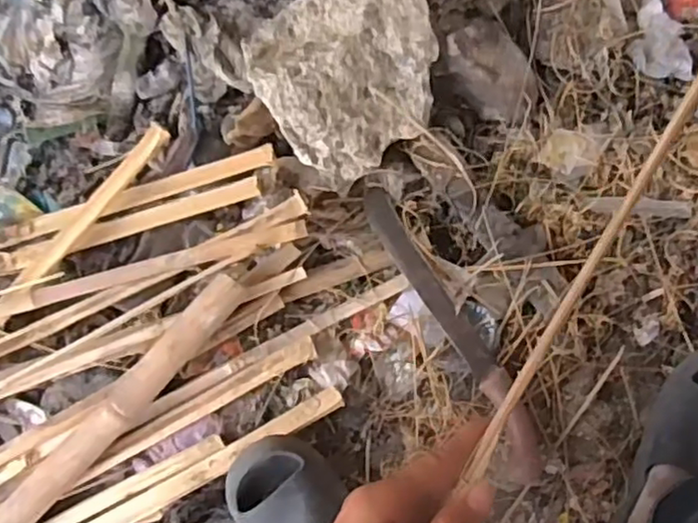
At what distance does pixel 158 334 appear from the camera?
0.847 m

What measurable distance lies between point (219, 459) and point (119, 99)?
47.5 cm

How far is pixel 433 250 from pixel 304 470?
306mm

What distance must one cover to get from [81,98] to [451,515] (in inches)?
33.02

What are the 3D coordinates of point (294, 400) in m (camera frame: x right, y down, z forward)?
(-0.062, 0.173, 0.812)

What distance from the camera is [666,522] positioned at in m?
0.570

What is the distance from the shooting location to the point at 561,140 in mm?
838

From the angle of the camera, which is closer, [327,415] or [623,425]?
[623,425]

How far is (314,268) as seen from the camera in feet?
2.776

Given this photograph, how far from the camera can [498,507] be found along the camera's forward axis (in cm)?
72.2

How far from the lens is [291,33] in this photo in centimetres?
83.7

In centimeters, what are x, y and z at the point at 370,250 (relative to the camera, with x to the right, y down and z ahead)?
(3.2, -0.9, 82.5)

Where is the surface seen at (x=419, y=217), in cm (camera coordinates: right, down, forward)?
(9.4, -5.2, 84.0)

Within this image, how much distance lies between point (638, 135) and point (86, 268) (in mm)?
714

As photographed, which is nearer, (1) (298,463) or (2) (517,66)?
(1) (298,463)

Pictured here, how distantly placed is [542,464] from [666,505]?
157 millimetres

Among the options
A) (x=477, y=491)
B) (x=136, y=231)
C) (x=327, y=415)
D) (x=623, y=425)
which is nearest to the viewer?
(x=477, y=491)

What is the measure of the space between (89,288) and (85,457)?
0.201m

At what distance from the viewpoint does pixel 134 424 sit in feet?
2.647

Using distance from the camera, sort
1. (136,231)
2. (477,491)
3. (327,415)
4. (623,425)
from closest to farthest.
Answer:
1. (477,491)
2. (623,425)
3. (327,415)
4. (136,231)

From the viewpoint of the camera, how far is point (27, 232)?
93.6cm

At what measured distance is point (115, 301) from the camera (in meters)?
0.855
